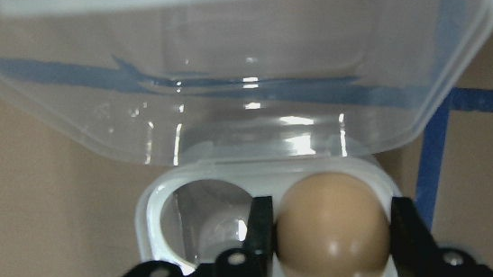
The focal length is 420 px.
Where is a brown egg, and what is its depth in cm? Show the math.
Position in the image: (333, 233)
Opposite edges: (277, 237), (388, 237)
Size in pixels = 388 - 277 = 111 px
Actual size ≈ 3.8 cm
Distance from the camera = focal length · actual size / size in pixels = 420 · 3.8 / 111 = 14.4 cm
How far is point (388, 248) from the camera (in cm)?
14.3
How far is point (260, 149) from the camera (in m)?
0.163
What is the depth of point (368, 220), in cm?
14.1
